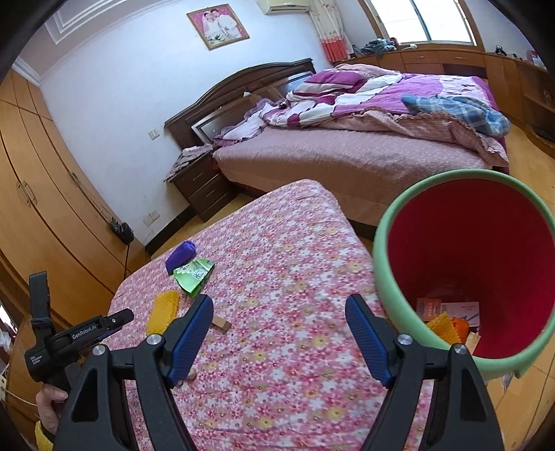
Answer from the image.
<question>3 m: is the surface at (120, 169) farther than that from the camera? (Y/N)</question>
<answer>N.</answer>
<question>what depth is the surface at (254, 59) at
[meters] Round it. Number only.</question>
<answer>1.81</answer>
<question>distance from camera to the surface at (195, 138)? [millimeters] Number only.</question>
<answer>1820</answer>
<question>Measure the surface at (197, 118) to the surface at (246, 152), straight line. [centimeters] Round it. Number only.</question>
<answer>101</answer>
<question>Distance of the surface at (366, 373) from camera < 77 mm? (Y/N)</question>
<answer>N.</answer>
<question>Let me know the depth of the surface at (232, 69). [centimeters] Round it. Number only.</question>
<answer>174</answer>
